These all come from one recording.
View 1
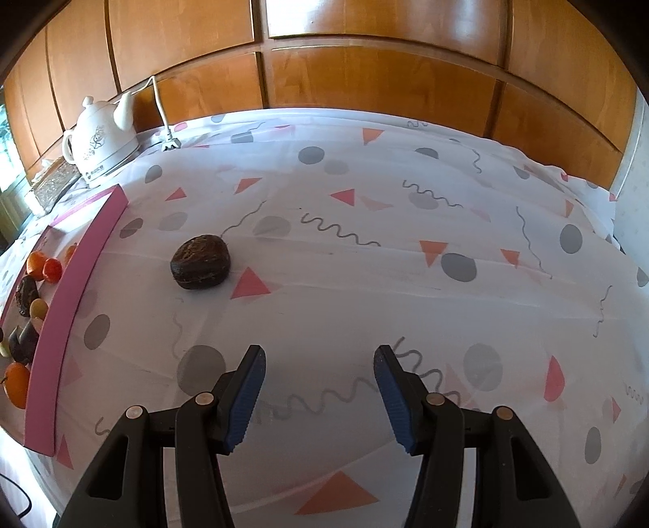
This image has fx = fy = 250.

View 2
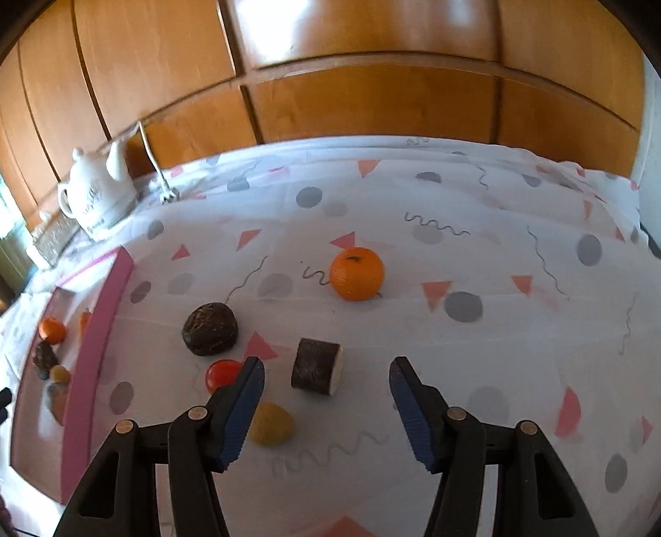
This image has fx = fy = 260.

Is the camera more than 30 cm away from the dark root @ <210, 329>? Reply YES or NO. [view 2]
NO

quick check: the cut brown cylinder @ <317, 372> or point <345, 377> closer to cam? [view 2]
cut brown cylinder @ <317, 372>

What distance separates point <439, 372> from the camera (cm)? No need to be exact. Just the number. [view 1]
12

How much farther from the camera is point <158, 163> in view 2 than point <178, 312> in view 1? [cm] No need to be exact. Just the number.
29

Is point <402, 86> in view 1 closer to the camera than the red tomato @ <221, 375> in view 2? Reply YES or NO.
NO

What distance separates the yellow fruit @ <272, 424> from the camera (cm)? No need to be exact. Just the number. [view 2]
12

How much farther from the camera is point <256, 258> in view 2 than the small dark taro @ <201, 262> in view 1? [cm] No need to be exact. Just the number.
9

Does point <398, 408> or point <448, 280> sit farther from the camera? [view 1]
point <448, 280>

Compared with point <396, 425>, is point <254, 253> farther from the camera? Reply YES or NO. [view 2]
YES

